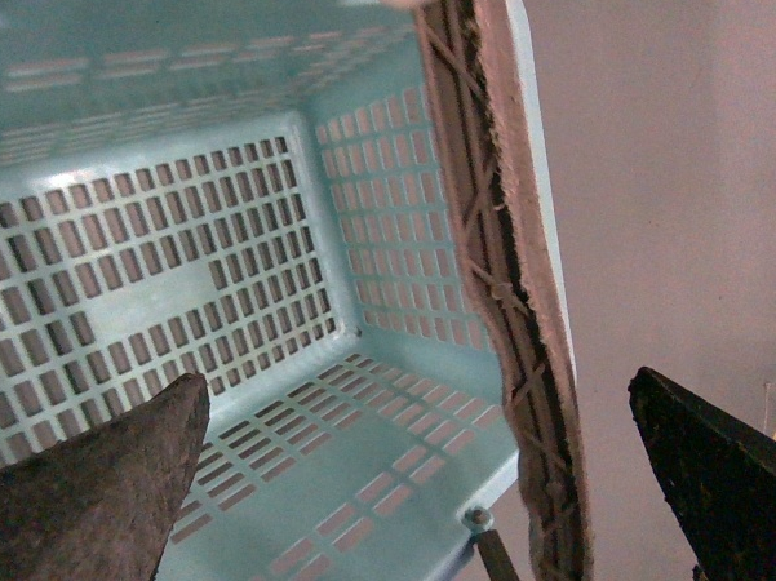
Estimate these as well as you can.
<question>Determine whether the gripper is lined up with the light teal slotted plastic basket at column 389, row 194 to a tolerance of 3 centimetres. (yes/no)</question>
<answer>No</answer>
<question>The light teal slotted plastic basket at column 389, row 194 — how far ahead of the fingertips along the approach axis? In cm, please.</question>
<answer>27.0 centimetres forward.</answer>
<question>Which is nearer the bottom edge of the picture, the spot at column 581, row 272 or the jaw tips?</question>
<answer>The jaw tips.</answer>
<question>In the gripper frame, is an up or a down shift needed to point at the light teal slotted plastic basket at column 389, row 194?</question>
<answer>Down.</answer>
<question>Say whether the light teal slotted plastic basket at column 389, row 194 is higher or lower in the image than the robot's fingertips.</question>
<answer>Higher.</answer>
